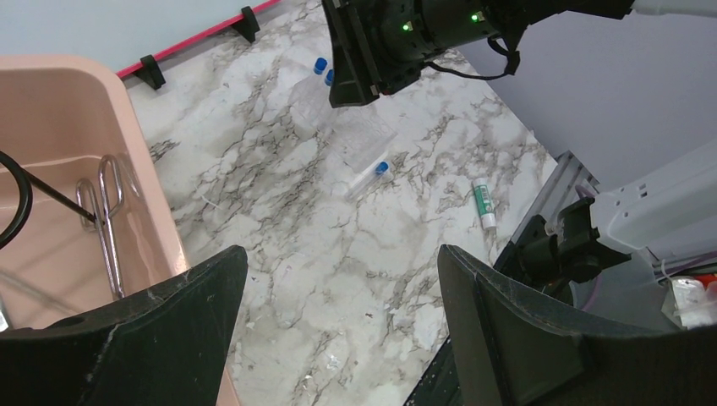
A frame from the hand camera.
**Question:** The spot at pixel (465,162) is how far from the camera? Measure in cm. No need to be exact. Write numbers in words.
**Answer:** Fifty-nine centimetres.

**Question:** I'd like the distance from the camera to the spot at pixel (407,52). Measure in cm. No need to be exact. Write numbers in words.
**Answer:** Thirty-one centimetres.

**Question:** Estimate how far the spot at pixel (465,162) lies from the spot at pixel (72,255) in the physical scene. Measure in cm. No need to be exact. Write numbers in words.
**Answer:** Fifty-two centimetres.

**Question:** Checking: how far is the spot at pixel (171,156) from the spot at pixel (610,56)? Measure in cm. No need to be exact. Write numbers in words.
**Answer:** Sixty-eight centimetres.

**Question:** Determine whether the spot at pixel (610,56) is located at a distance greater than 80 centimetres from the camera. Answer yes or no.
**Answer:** No.

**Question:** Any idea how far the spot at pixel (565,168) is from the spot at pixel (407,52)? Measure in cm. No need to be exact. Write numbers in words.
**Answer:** Fifty-five centimetres.

